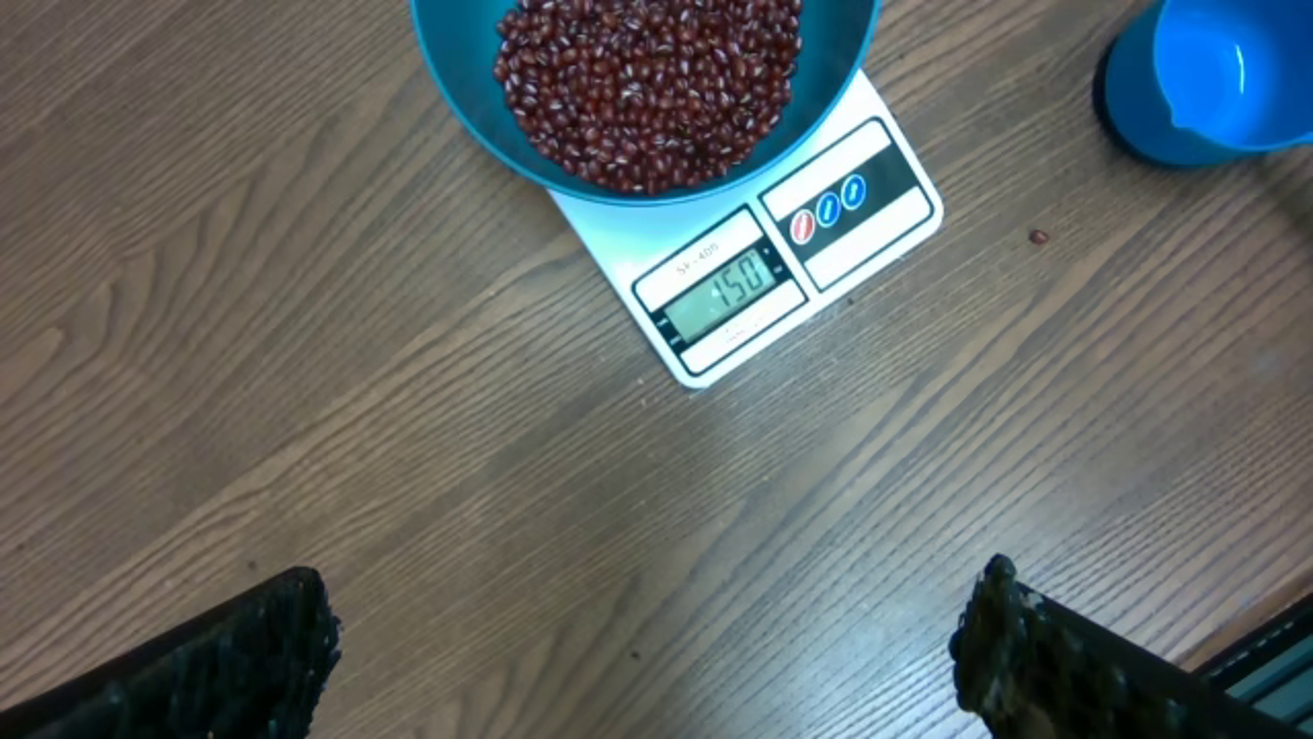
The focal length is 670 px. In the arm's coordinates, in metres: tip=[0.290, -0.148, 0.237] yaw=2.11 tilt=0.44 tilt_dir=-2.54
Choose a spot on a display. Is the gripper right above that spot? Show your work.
Display: pixel (717, 288)
Where the gripper would land: (670, 430)
Offset right in the picture ≈ 0.022 m
Offset up in the picture ≈ 0.071 m
Picture right, in the arm's axes = (cos(yaw), sin(yaw)) = (cos(2.11), sin(2.11)) = (-0.513, 0.858)
Picture up, in the arm's axes = (-sin(yaw), cos(yaw)) = (-0.858, -0.513)
Move = offset right × picture right + offset up × picture up = 0.022 × (-0.513, 0.858) + 0.071 × (-0.858, -0.513) = (-0.072, -0.018) m
Target = tip + move = (0.290, -0.148) + (-0.072, -0.018) = (0.218, -0.166) m
Distance to move = √((-0.072)² + (-0.018)²) = 0.074 m
Lined up (within 0.02 m)? 0.074 ≥ 0.02, so no
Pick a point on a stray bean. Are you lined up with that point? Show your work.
Stray bean: pixel (1037, 239)
Where the gripper would land: (670, 430)
Offset right in the picture ≈ 0.182 m
Offset up in the picture ≈ 0.098 m
Picture right, in the arm's axes = (cos(yaw), sin(yaw)) = (cos(2.11), sin(2.11)) = (-0.513, 0.858)
Picture up, in the arm's axes = (-sin(yaw), cos(yaw)) = (-0.858, -0.513)
Move = offset right × picture right + offset up × picture up = 0.182 × (-0.513, 0.858) + 0.098 × (-0.858, -0.513) = (-0.177, 0.106) m
Target = tip + move = (0.290, -0.148) + (-0.177, 0.106) = (0.113, -0.042) m
Distance to move = √((-0.177)² + 0.106²) = 0.206 m
Lined up (within 0.02 m)? 0.206 ≥ 0.02, so no
